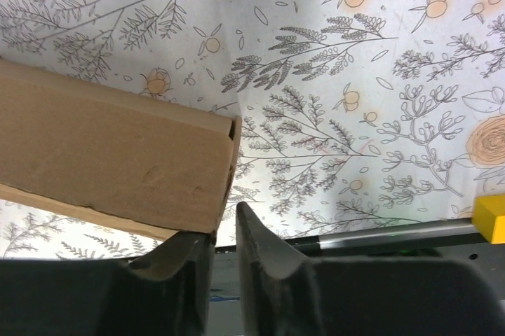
You're trying to reach the yellow block at (498,217). Move left or right?
A. left
B. right
B
Please tell me the depth of the yellow block at (498,217) as seen from the camera.
A. 20.9 centimeters
B. 2.5 centimeters
C. 5.0 centimeters
D. 10.2 centimeters
A
